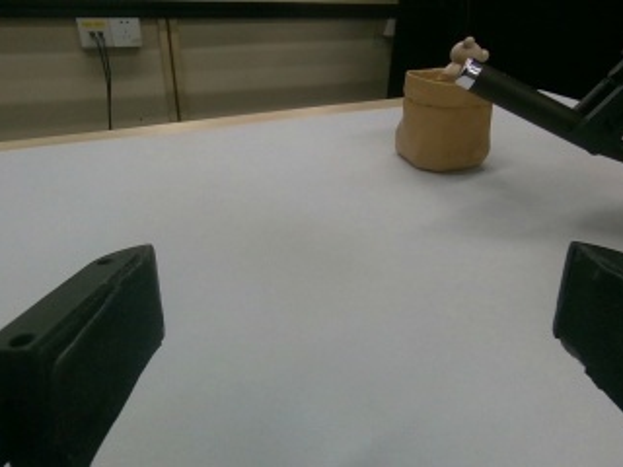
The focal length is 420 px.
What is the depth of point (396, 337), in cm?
20.5
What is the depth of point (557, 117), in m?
0.264
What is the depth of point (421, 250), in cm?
27.0
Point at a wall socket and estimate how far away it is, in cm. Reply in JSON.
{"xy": [119, 28], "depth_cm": 125.0}
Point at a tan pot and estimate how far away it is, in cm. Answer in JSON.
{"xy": [442, 131], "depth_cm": 35.4}
